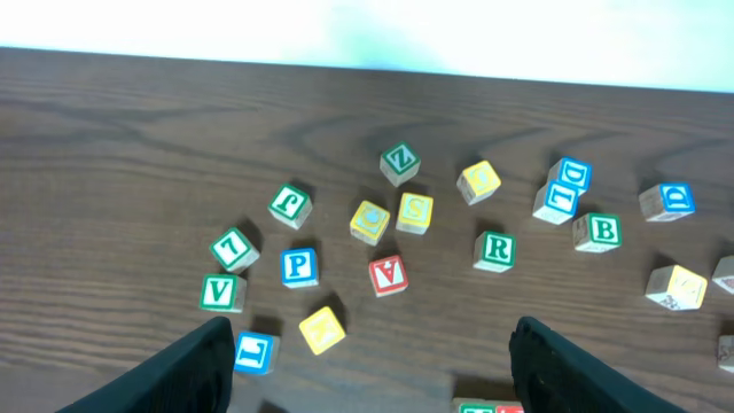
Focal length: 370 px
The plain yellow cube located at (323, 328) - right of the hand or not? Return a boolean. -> false
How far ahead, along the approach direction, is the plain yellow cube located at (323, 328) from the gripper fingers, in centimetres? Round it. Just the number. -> 17
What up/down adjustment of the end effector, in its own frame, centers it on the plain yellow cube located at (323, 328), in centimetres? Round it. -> 16 down
